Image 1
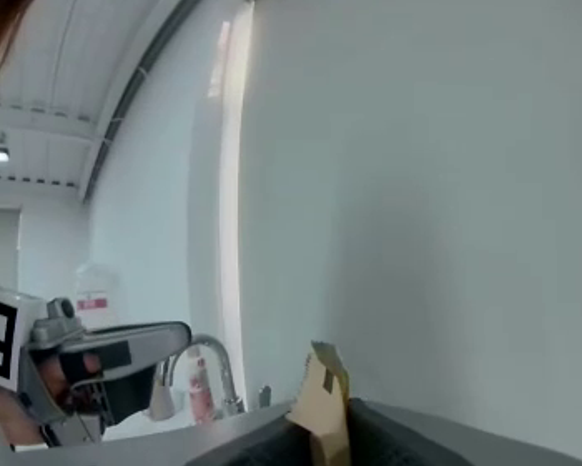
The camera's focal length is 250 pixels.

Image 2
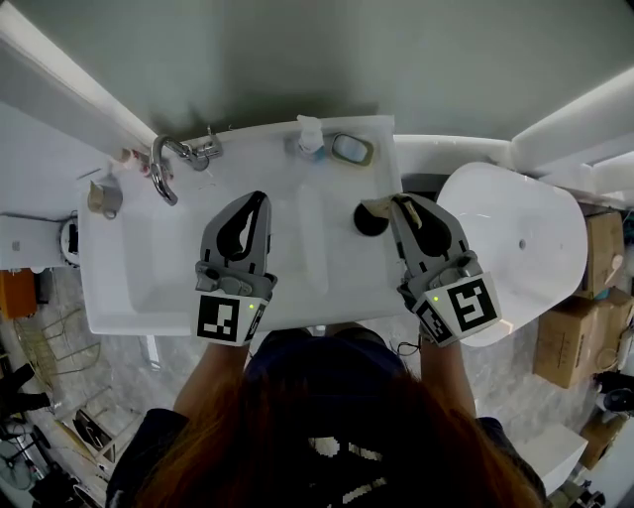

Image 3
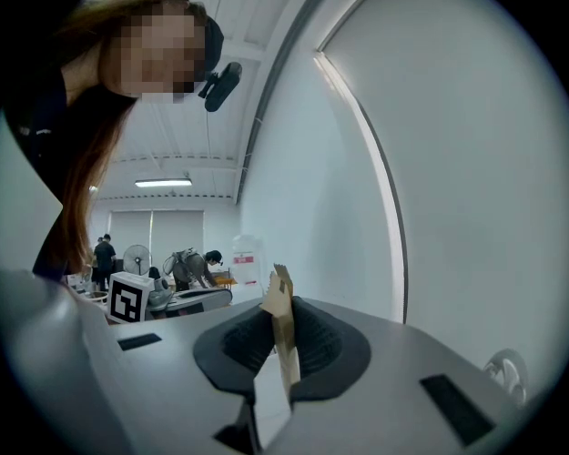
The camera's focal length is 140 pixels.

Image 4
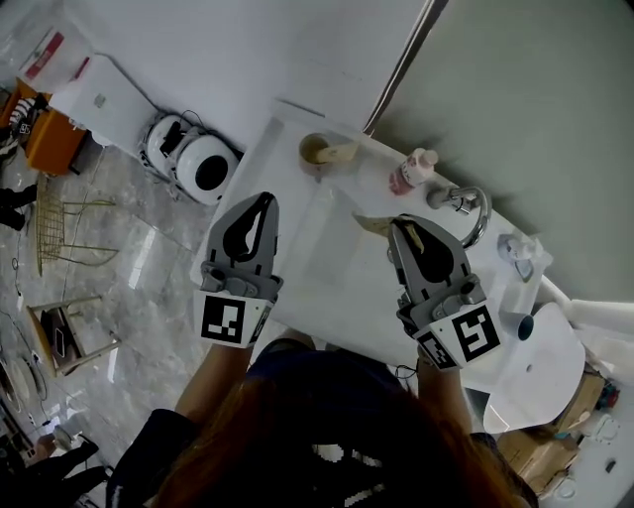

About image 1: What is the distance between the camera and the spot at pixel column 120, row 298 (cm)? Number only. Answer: 150.9
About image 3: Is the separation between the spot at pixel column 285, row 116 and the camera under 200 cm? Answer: yes
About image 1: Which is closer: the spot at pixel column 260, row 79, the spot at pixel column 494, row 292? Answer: spot at pixel column 494, row 292
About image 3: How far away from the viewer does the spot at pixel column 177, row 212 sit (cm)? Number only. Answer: 364.6
